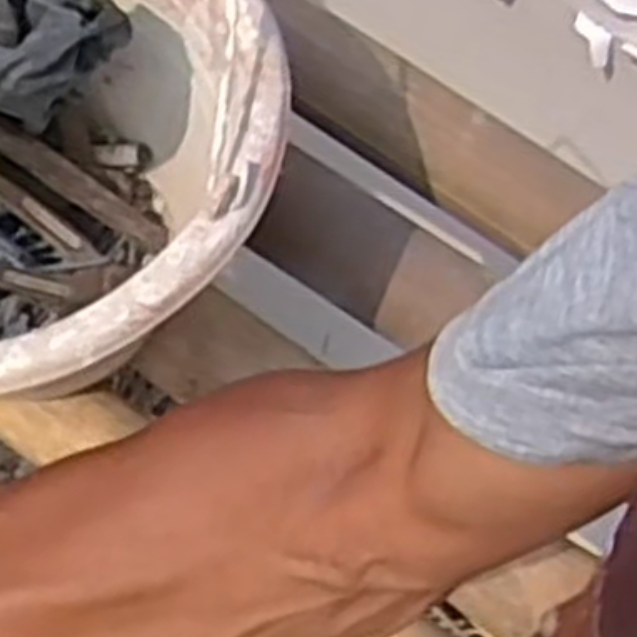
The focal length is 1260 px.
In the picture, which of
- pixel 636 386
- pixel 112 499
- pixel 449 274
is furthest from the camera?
pixel 449 274

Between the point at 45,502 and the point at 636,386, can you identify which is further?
the point at 45,502

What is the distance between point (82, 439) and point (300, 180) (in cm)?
17.9

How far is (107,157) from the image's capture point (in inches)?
25.57

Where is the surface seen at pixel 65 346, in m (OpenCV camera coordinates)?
(-0.093, 0.010, 0.462)

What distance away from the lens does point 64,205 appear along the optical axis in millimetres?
614

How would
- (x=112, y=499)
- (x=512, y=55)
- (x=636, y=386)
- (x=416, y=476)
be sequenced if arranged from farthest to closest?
(x=512, y=55), (x=112, y=499), (x=416, y=476), (x=636, y=386)

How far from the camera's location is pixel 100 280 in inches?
23.99

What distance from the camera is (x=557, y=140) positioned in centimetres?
127.1

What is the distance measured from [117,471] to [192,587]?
38 millimetres

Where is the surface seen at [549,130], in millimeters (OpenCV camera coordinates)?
(230, -187, 1256)

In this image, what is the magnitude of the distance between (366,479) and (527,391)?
72 millimetres

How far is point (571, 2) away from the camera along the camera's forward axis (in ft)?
3.632

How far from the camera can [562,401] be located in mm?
262

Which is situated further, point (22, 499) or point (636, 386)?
point (22, 499)

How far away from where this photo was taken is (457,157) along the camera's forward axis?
26.56 inches

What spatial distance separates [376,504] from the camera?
1.059ft

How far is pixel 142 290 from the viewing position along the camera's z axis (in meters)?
0.474

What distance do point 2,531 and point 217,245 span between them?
169mm

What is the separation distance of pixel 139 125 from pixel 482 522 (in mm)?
396

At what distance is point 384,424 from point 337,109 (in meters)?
0.395

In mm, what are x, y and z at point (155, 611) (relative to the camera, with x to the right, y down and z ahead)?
(-44, 79, 340)
